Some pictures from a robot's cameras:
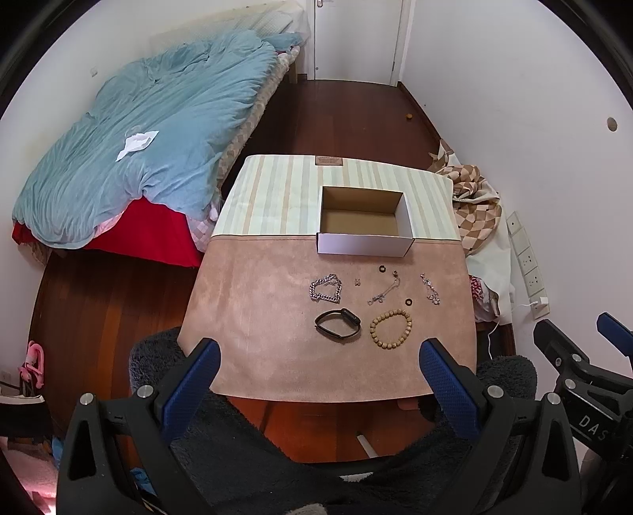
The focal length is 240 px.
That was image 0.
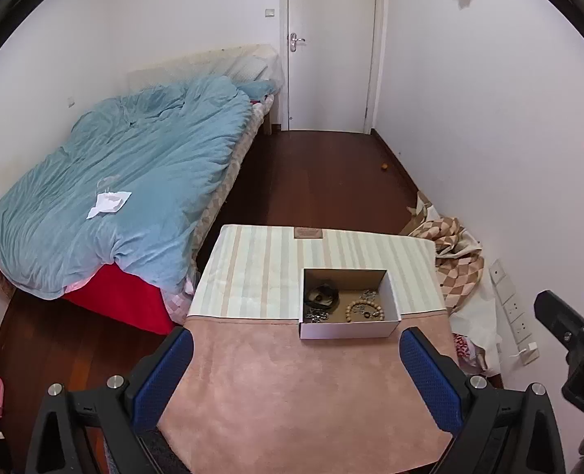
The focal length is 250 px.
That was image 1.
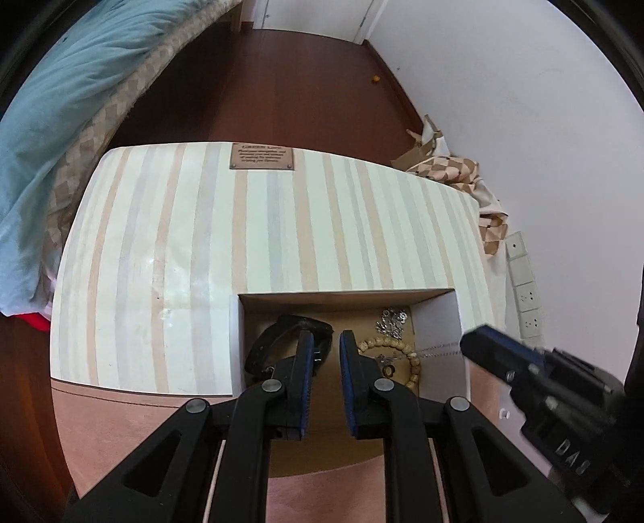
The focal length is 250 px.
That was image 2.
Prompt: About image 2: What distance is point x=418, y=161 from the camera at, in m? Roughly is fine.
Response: 0.71

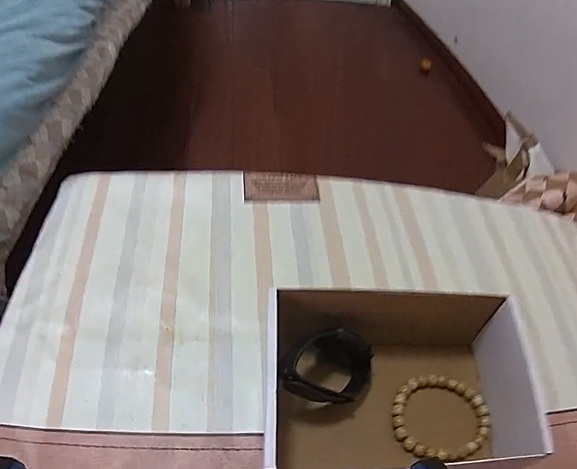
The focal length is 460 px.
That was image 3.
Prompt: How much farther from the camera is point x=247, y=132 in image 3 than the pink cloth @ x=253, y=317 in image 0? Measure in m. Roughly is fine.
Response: 0.88

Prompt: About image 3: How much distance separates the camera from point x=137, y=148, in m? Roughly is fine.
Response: 1.23

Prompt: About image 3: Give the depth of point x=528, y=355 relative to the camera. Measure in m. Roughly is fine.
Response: 0.27

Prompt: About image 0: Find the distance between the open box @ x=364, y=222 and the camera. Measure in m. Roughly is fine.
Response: 0.51

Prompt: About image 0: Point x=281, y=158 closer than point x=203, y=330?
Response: No

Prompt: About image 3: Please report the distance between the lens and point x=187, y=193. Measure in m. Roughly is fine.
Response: 0.45

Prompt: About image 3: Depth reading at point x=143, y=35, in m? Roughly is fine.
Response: 1.80

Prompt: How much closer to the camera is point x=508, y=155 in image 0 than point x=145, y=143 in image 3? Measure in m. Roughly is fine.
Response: 0.52

